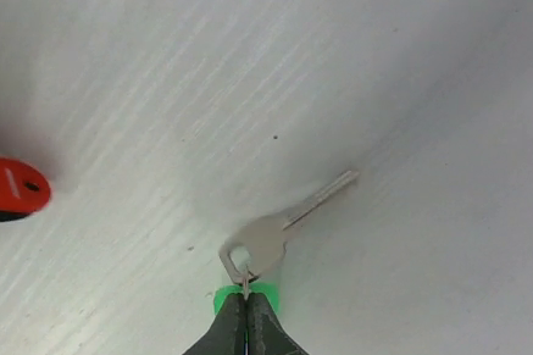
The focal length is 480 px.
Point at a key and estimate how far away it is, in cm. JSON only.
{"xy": [262, 237], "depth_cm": 16.8}
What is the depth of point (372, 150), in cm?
15.3
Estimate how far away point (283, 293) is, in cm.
18.1
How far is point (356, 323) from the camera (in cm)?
18.9
